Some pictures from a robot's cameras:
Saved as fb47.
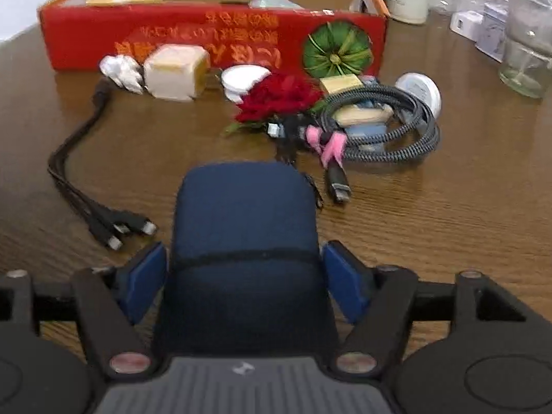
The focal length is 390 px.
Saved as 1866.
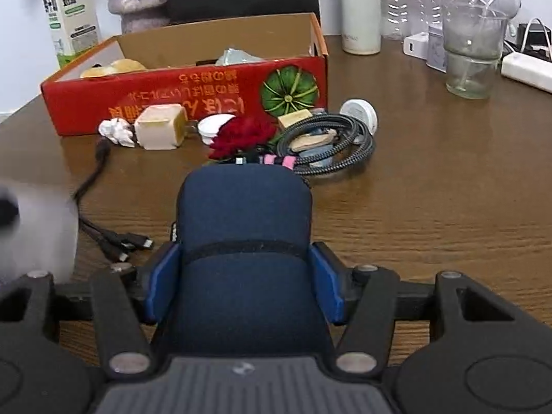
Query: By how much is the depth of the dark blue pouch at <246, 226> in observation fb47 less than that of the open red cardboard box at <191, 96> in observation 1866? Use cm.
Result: 24.3 centimetres
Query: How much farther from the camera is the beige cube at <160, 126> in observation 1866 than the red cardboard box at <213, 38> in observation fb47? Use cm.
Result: 5.5 centimetres
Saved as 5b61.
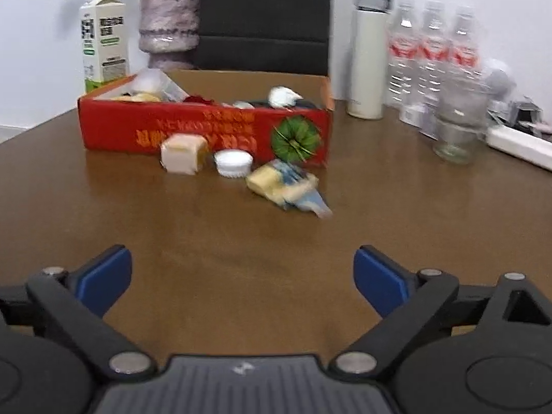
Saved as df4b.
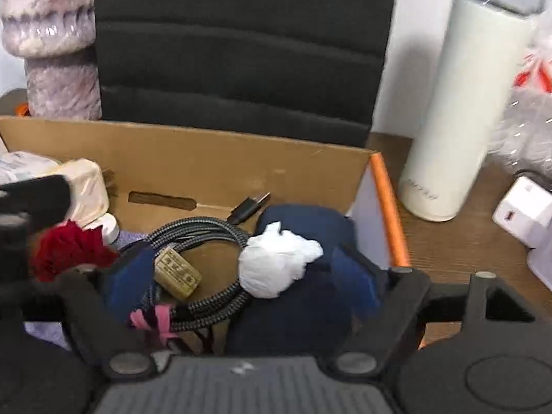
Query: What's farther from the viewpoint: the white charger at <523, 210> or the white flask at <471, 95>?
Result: the white charger
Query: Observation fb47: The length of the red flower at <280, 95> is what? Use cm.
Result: 5.9 centimetres
